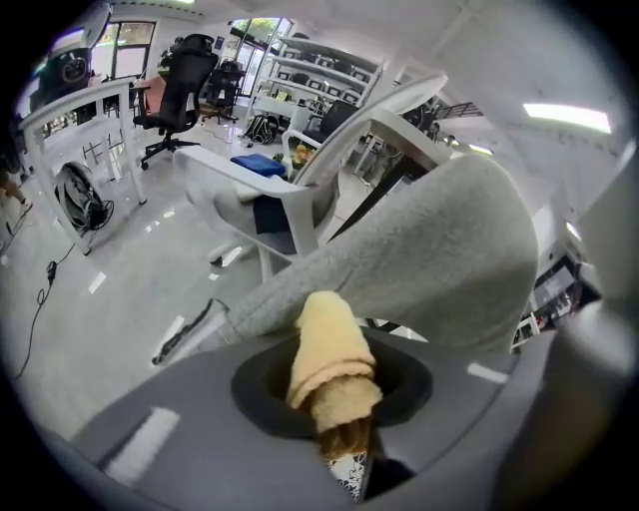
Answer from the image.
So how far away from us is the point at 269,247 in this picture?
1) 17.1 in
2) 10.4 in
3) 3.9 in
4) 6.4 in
1
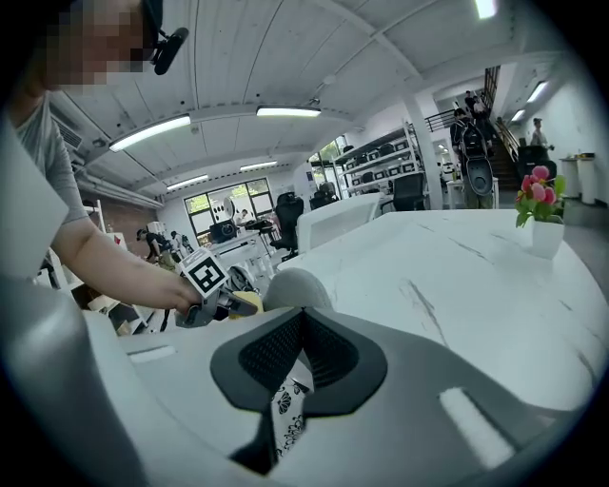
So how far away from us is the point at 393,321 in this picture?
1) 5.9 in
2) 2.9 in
1
